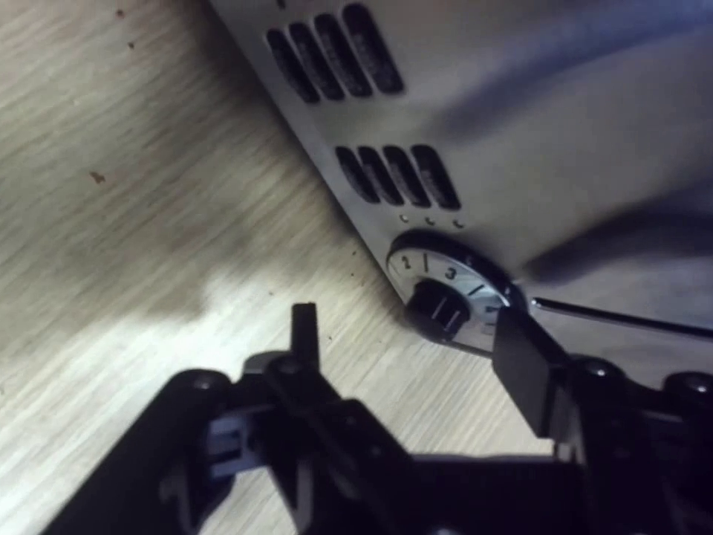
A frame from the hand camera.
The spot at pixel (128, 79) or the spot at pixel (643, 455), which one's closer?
The spot at pixel (643, 455).
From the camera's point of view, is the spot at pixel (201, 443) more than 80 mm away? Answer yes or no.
Yes.
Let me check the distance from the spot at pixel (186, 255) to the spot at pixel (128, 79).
54 mm.
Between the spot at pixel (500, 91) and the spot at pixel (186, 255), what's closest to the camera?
The spot at pixel (500, 91).
